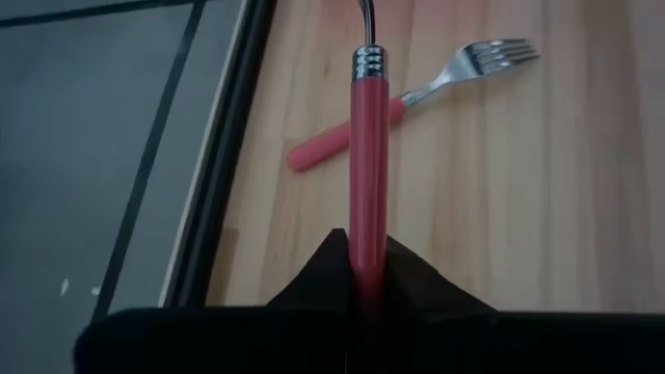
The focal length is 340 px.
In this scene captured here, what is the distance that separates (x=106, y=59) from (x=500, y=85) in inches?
82.84

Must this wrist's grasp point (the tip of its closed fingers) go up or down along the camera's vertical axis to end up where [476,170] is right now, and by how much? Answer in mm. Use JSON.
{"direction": "up", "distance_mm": 32}

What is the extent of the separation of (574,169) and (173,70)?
1748 mm

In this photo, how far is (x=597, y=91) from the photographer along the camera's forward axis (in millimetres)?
214

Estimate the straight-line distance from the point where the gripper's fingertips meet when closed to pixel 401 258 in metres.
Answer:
0.027

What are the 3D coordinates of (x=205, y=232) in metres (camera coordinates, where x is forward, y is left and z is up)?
(0.248, 0.096, -0.031)

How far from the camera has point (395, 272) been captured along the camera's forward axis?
7.6 centimetres

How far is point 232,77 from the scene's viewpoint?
282 millimetres

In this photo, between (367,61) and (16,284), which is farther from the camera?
(16,284)

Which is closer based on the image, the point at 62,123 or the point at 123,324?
the point at 123,324

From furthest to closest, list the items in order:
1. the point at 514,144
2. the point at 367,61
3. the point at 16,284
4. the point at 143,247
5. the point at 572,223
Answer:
the point at 16,284 > the point at 143,247 > the point at 514,144 > the point at 572,223 > the point at 367,61

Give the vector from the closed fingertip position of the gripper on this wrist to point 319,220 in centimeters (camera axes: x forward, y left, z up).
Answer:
(13.1, 2.1, -0.3)

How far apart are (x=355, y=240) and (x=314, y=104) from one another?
0.693ft

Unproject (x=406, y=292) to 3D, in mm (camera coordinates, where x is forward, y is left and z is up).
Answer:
(68, -15, -21)

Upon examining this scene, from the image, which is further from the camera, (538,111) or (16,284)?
(16,284)

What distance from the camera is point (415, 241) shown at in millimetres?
218

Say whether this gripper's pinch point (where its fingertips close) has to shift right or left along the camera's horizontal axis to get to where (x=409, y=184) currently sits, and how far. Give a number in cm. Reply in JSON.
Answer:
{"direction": "right", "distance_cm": 4.1}

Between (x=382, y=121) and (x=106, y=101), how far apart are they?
6.522 ft

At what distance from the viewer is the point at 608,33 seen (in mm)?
223

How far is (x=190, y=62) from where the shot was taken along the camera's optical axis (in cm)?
156.7

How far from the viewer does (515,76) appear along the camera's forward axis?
0.762 ft

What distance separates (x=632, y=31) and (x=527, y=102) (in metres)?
0.080

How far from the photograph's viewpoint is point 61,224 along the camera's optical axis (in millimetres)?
1472

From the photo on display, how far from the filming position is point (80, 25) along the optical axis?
1919mm

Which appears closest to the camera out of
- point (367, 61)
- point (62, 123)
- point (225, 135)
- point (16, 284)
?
point (367, 61)

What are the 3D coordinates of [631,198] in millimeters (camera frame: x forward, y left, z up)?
(191, -170, -5)

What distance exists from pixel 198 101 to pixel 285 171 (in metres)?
1.391
